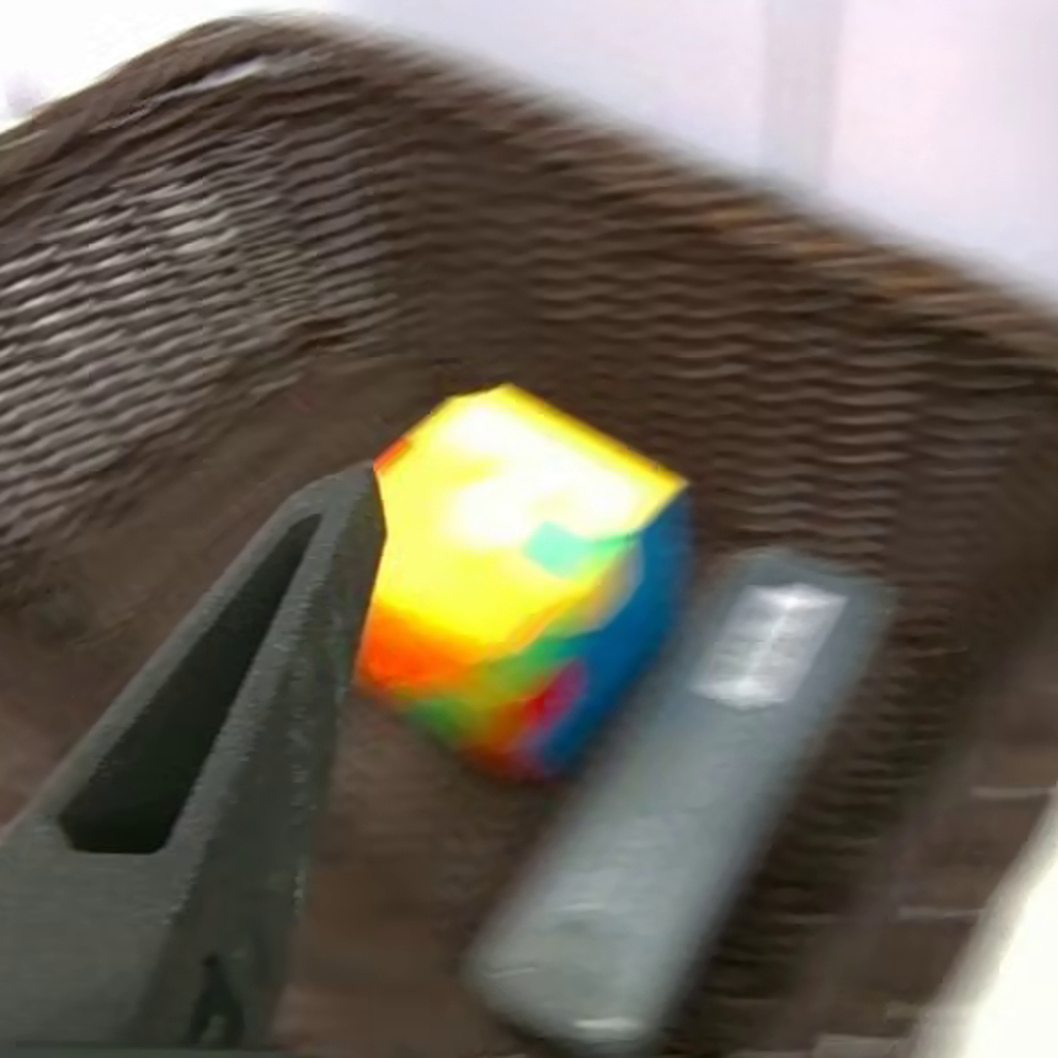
gripper aperture needed for the barcode, in cm? Digits only. 2.2
Checking: how far is the barcode from my camera right now, in cm? Digits only. 28.4
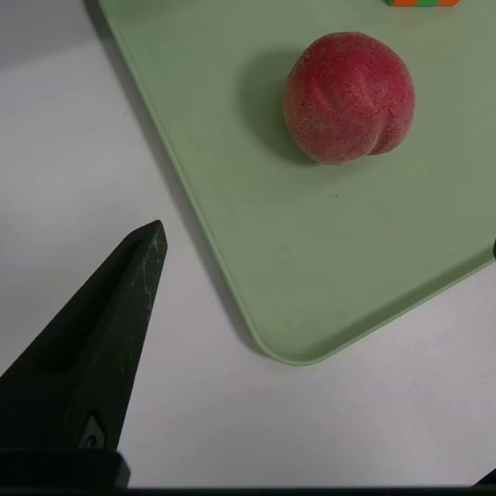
gripper aperture needed for the peach, in cm? Digits only. 7.0
Checking: how far is the large pale green tray from my camera right now, in cm? Digits only. 28.7
